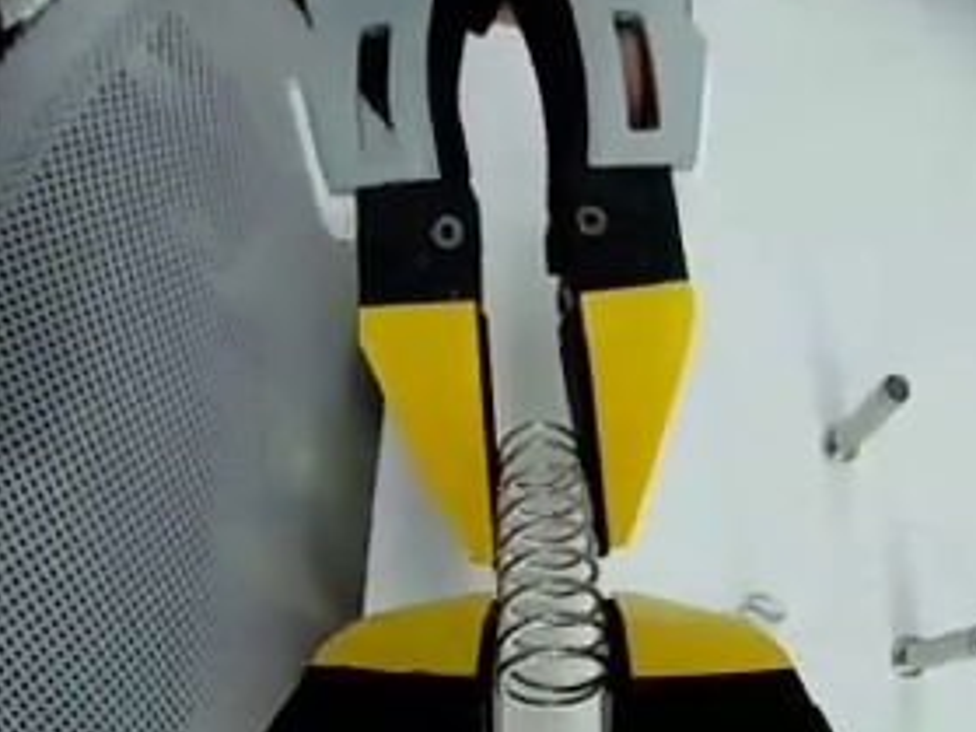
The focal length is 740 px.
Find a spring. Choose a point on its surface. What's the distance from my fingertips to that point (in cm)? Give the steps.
Where the fingertips would meet: pixel (548, 612), depth ≈ 12.5 cm
Spring: pixel (554, 558), depth ≈ 12.0 cm
Forward = object depth - fingertip depth = 12.0 - 12.5 = -0.5 cm
Right of the fingertips ≈ 0.1 cm
Down from the fingertips ≈ -1.3 cm
Total distance = √(forward² + right² + down²) = √((-0.5)² + 0.1² + (-1.3)²) = 1.4 cm
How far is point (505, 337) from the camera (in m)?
0.31
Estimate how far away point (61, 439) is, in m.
0.18
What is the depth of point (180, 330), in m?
0.23
